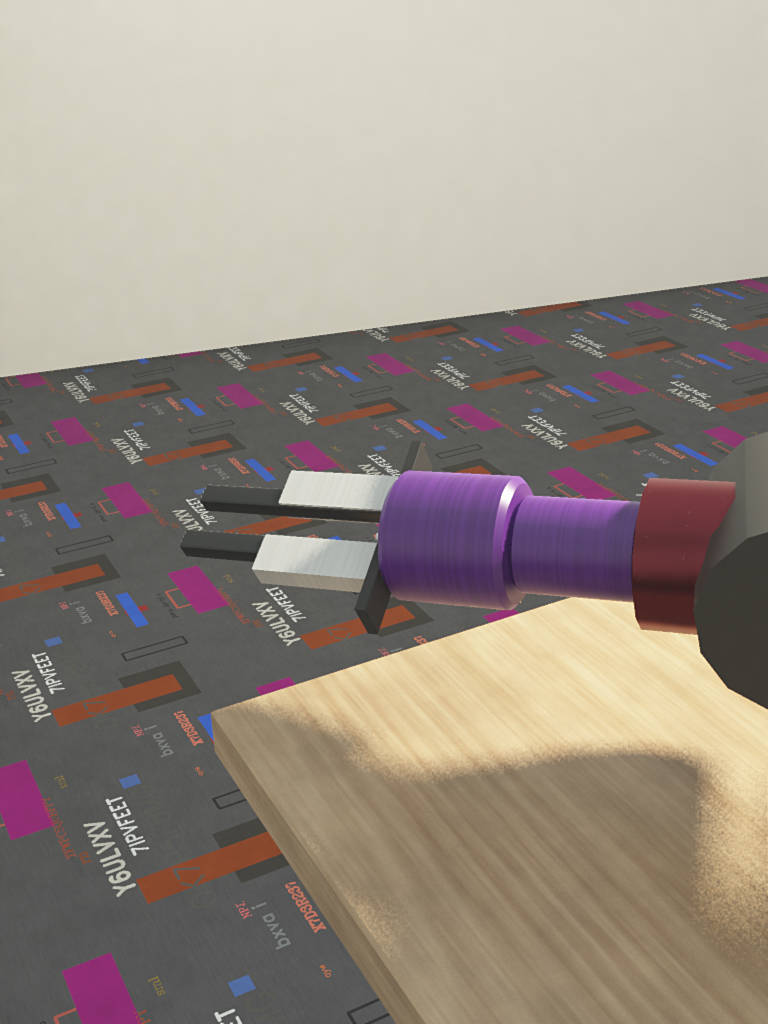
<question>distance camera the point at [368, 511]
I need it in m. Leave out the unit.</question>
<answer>0.65</answer>
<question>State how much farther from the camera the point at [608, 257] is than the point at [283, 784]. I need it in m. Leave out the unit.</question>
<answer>2.84</answer>
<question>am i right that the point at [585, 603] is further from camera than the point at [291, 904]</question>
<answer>no</answer>
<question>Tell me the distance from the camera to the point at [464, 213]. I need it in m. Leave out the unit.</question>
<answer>3.27</answer>
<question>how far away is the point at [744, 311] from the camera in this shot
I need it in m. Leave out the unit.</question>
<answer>3.36</answer>
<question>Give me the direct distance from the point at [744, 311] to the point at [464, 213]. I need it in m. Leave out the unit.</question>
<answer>0.80</answer>
